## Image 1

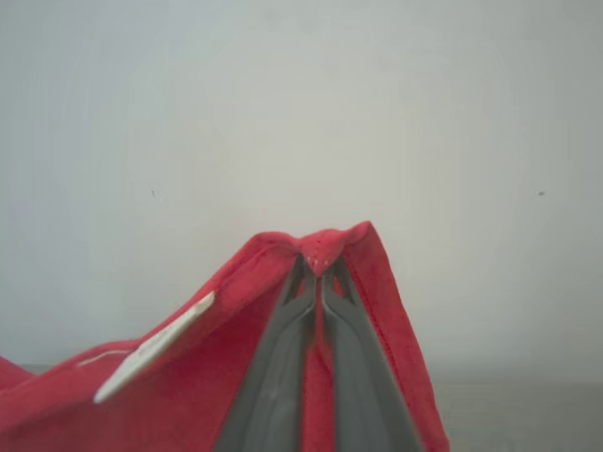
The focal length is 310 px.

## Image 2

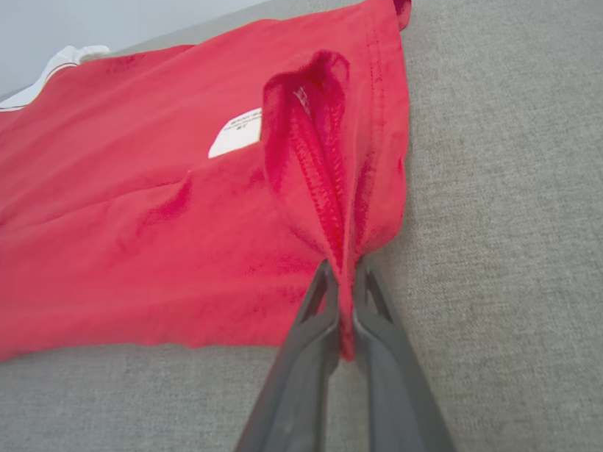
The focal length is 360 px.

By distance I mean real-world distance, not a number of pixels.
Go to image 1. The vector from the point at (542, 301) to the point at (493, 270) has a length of 8 cm.
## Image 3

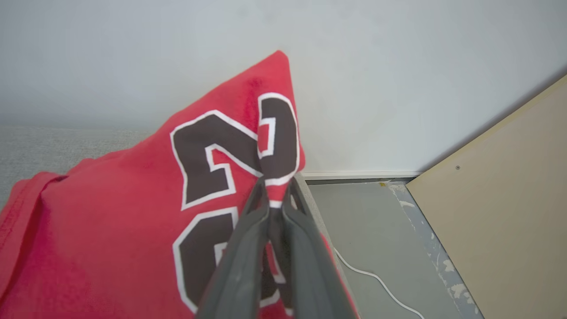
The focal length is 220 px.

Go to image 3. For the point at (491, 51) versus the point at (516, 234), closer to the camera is the point at (491, 51).
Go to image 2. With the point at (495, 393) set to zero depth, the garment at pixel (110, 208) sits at 9 cm.
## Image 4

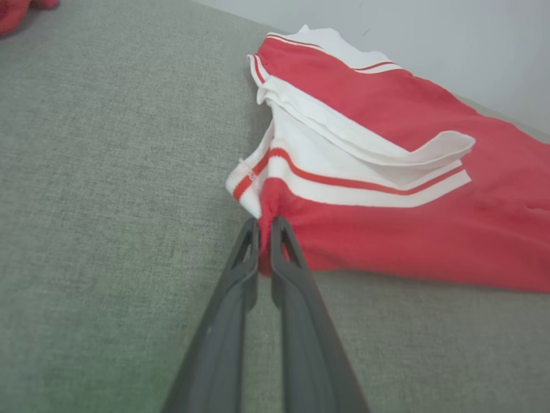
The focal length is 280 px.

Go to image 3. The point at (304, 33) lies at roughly 31 cm from the camera.
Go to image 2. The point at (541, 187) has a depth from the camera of 13 cm.
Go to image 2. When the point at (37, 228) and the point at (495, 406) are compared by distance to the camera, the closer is the point at (495, 406).
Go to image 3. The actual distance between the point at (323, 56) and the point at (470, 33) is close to 28 cm.
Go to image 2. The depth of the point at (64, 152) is 25 cm.
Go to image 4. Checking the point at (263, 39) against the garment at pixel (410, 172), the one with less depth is the garment at pixel (410, 172).
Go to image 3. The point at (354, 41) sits 34 cm from the camera.
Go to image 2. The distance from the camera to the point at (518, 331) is 10 cm.
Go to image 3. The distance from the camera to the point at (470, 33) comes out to 37 cm.
